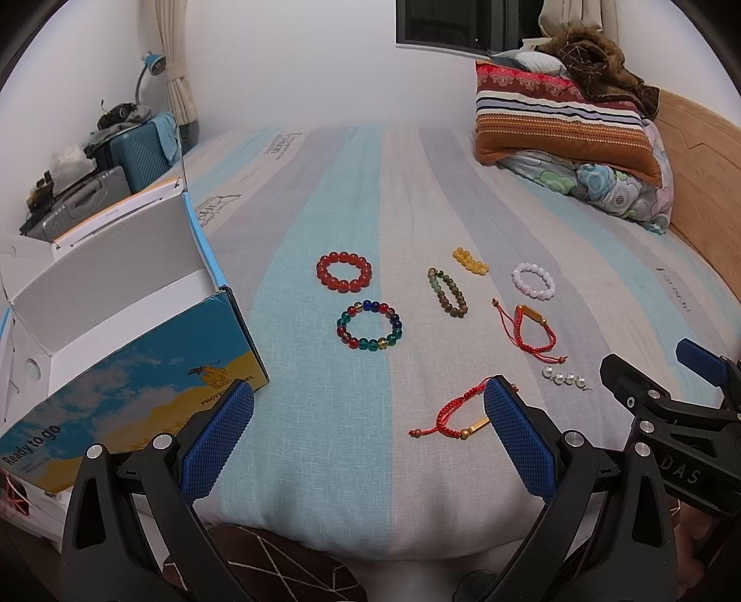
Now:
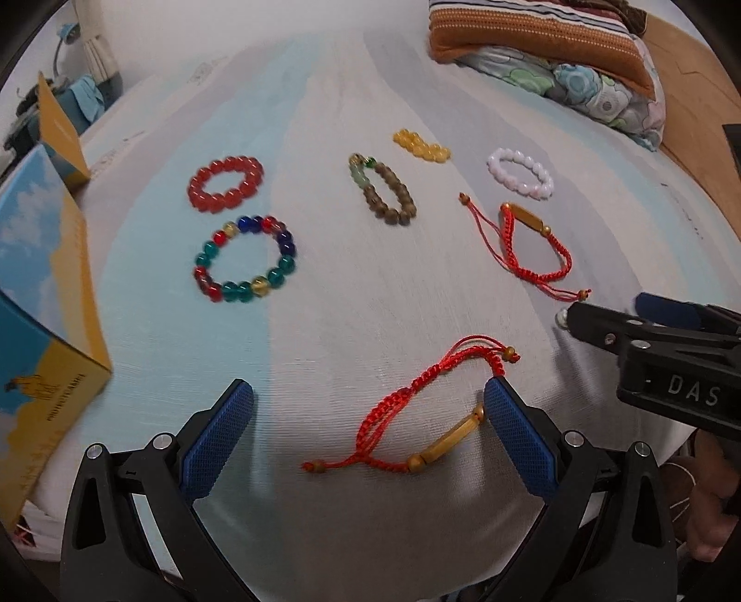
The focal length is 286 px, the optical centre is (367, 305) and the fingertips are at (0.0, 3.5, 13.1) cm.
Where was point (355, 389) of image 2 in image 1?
[436, 397]
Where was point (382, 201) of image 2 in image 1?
[449, 302]
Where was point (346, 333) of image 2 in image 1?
[431, 371]
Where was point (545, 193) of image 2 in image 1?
[548, 295]
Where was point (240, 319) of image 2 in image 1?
[370, 360]
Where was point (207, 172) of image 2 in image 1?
[328, 259]
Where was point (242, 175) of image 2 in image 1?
[357, 269]
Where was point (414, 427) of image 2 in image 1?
[464, 417]
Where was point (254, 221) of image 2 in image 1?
[373, 304]
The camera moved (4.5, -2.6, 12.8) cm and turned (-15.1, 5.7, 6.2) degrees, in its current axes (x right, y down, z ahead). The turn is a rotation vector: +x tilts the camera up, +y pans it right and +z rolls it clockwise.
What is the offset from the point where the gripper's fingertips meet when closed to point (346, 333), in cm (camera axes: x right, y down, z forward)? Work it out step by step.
Match in image 1: (431, 371)
Lens distortion: too large to triangulate
Depth ≈ 13.4 cm
Right of the camera = (x − centre x) × depth ÷ focal length = (346 − 367) × 13.4 ÷ 286 = -1.0 cm
Down from the camera = (y − centre y) × depth ÷ focal length = (333 − 305) × 13.4 ÷ 286 = 1.3 cm
From the fingertips = (right, down, depth) − fingertips = (-1.0, 1.3, 13.4) − (0.0, 3.5, 13.1) = (-1.0, -2.2, 0.3) cm
Is that point where the fingertips would close? no
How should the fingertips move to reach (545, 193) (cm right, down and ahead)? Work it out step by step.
Match in image 1: (548, 295)
Lens distortion: too large to triangulate
Depth ≈ 19.6 cm
Right of the camera ≈ 15.2 cm
Down from the camera ≈ -9.6 cm
From the fingertips = (right, down, depth) − fingertips = (15.2, -9.6, 19.6) − (0.0, 3.5, 13.1) = (15.2, -13.1, 6.5) cm
Is that point where the fingertips would close? no
